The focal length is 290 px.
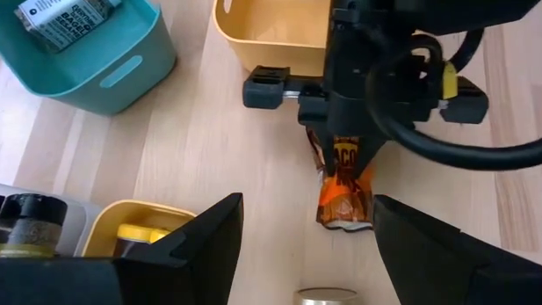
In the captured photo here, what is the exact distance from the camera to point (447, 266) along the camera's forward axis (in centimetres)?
6.3

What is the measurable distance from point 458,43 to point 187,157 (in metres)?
0.343

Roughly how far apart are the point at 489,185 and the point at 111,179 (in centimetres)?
40.3

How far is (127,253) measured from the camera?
0.243 metres

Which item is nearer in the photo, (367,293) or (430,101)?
(430,101)

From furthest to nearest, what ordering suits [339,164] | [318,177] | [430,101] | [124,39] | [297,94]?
[124,39]
[318,177]
[339,164]
[297,94]
[430,101]

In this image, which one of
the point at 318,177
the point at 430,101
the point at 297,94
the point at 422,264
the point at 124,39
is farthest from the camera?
the point at 124,39

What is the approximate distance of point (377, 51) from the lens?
0.560 feet

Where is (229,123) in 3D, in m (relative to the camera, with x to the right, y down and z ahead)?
(-0.047, -0.033, 0.324)

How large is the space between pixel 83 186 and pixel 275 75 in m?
0.250

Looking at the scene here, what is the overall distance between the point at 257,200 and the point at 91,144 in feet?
0.669

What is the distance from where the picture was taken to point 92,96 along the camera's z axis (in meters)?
0.280

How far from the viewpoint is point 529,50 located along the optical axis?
32.4cm

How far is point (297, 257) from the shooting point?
0.921ft

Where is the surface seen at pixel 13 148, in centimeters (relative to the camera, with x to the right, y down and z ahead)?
(-30.0, -0.5, 33.3)

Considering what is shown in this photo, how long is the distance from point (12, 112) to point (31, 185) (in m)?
0.098

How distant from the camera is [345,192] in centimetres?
25.9

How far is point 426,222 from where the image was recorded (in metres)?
0.078

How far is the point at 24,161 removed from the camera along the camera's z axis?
1.076 ft

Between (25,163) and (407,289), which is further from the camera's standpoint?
(25,163)

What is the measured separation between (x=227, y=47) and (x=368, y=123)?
0.239 m

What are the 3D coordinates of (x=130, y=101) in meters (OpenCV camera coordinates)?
(-0.161, -0.058, 0.328)

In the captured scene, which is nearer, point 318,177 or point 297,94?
point 297,94
